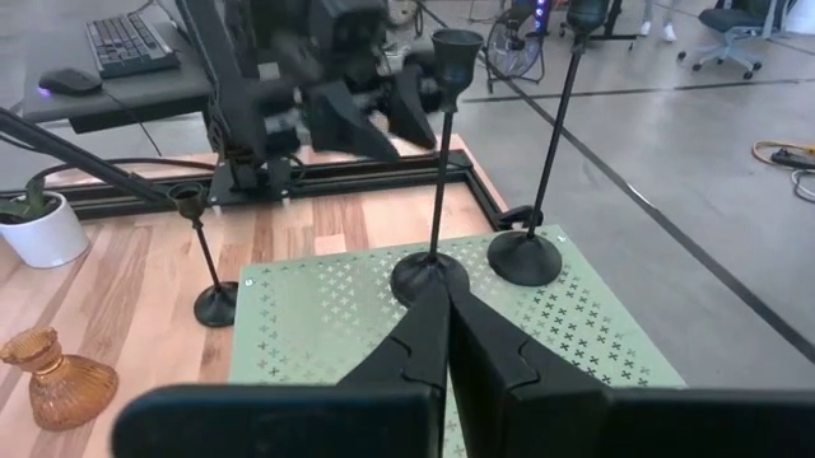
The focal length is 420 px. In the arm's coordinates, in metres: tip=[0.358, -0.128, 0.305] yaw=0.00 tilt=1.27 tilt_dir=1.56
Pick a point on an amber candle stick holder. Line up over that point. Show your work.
Amber candle stick holder: at (74, 383)
Going straight down, the gripper lands: below the image
Offset right in the image ≈ -0.313 m
Offset up in the image ≈ 0.144 m
Image right, in the arm's axes = (cos(yaw), sin(yaw)) = (cos(0.00), sin(0.00)) = (1.000, 0.000)
Image up, in the arm's axes = (-sin(yaw), cos(yaw)) = (0.000, 1.000)
Move = offset right × image right + offset up × image up = -0.313 × (1.000, 0.000) + 0.144 × (0.000, 1.000) = (-0.313, 0.144) m
Target = tip + move = (0.358, -0.128) + (-0.313, 0.144) = (0.045, 0.016) m
Length of the move = √((-0.313)² + 0.144²) = 0.345 m
Lined up before the move (within 0.02 m)? 0.345 ≥ 0.02, so no
